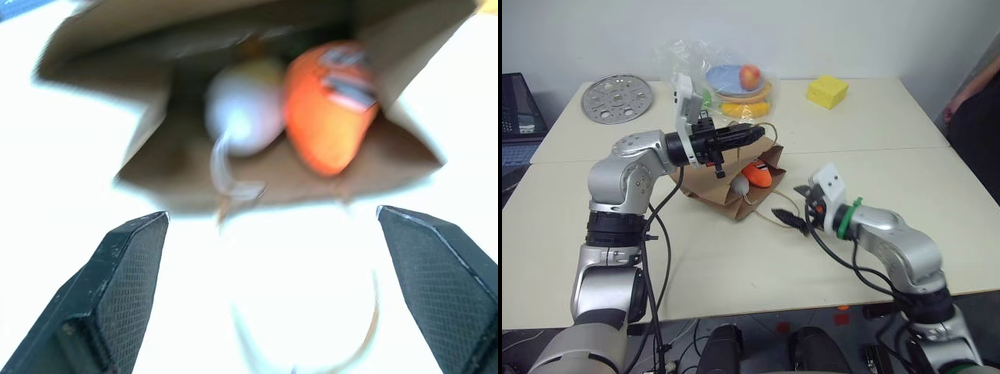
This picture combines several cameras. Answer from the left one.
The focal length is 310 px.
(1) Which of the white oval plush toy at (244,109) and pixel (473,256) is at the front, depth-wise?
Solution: pixel (473,256)
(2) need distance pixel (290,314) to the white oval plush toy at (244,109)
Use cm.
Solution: 12.9
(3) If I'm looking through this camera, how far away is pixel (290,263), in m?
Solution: 0.173
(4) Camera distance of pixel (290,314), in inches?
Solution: 6.1
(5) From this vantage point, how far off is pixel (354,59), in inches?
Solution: 7.7
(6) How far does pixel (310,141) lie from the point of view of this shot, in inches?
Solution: 7.8
